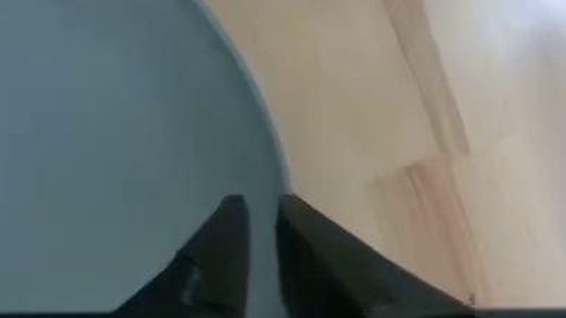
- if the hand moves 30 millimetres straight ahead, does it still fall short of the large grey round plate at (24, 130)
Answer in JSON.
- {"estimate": true}
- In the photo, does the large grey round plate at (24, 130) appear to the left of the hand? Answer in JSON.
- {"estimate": true}
